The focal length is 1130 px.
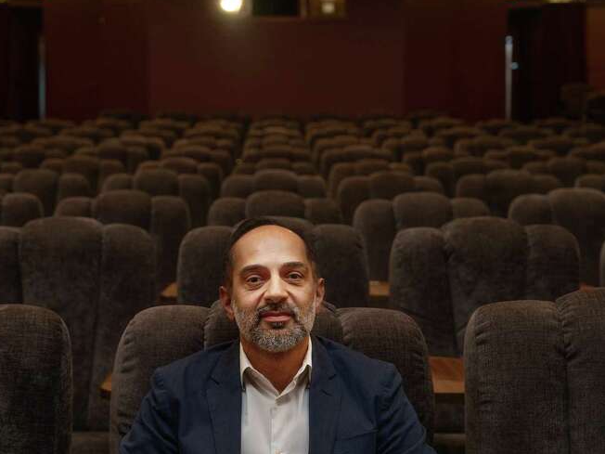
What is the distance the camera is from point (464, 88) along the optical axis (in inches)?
724

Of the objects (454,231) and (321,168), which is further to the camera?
(321,168)

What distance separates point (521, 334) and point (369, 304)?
86.2 inches

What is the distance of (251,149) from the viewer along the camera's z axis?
10182 mm

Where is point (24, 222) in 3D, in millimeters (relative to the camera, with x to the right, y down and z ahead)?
(-1331, -22, 5379)

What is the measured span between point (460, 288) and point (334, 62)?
13.9 m

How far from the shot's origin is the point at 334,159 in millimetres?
9301

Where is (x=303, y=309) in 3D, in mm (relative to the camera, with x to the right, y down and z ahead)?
(3, 154, 2111)

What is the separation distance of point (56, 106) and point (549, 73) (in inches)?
404

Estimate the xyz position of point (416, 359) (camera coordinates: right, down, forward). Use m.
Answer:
(0.23, 0.27, 2.32)

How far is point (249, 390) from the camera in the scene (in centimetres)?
214

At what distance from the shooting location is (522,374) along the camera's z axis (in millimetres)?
2196

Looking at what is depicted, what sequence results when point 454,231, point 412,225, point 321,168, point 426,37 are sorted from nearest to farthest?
point 454,231 → point 412,225 → point 321,168 → point 426,37

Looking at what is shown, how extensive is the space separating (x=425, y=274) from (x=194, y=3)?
14.2m

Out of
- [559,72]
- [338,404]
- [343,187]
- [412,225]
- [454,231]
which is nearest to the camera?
[338,404]

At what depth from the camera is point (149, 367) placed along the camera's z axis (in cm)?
232

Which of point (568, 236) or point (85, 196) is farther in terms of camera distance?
point (85, 196)

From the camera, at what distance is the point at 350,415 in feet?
6.80

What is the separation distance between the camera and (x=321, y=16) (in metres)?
17.6

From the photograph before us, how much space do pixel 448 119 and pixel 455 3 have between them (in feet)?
13.7

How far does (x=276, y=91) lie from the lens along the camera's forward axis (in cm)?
1771

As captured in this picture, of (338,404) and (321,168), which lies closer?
(338,404)

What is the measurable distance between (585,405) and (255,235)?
71 cm
